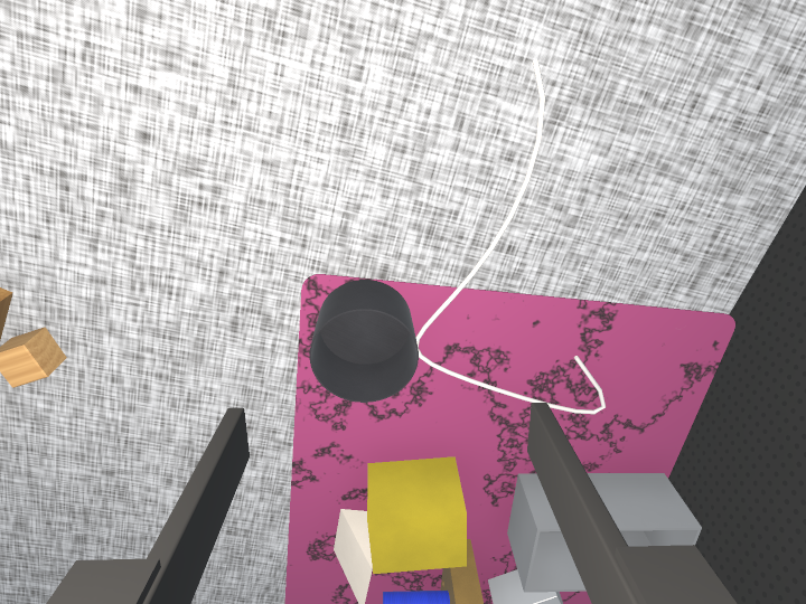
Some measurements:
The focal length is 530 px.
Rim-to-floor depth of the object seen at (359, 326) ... 49 millimeters
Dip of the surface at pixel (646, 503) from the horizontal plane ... 90°
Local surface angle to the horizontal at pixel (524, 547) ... 90°
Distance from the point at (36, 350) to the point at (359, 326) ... 239 millimeters
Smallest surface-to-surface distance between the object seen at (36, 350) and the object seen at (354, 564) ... 271 millimeters
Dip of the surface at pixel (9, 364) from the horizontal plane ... 0°
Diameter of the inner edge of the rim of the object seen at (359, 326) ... 74 millimeters
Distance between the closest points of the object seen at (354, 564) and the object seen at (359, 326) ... 165 millimeters
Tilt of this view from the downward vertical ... 26°
